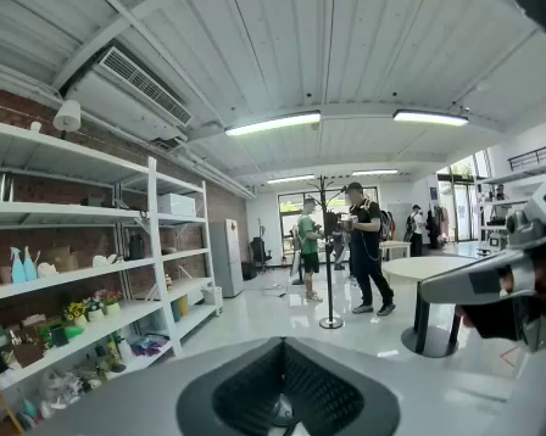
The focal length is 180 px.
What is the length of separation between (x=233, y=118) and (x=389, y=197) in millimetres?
4976

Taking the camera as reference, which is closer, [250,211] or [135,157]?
[135,157]

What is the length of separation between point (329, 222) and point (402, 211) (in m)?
4.390

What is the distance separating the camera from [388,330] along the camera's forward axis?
1398 millimetres

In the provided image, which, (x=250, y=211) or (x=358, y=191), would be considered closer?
(x=358, y=191)

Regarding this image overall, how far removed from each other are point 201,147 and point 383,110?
2.883m

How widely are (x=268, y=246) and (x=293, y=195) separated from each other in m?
1.703

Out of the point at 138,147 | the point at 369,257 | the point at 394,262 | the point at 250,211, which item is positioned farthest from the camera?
the point at 250,211

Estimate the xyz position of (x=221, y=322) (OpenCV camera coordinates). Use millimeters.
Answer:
(-689, 1315, 2079)

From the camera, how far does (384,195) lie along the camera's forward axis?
5.214m

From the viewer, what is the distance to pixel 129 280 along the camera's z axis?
1.606 meters

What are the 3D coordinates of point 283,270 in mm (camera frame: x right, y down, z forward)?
(296, 1543, 5188)

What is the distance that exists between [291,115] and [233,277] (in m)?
2.621

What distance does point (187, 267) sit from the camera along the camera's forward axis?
2739 millimetres

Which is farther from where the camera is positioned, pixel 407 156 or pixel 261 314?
pixel 407 156

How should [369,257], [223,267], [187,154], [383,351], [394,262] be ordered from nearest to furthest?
[383,351] → [394,262] → [369,257] → [187,154] → [223,267]

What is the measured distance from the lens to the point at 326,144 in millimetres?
3438

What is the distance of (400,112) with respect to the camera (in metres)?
1.809

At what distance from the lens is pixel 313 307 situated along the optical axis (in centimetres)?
228.1

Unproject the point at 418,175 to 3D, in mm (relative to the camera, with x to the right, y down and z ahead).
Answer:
(4466, -1487, 4837)

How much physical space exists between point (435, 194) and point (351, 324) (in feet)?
19.232

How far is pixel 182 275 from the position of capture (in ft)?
8.183

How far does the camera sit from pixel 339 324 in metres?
1.665
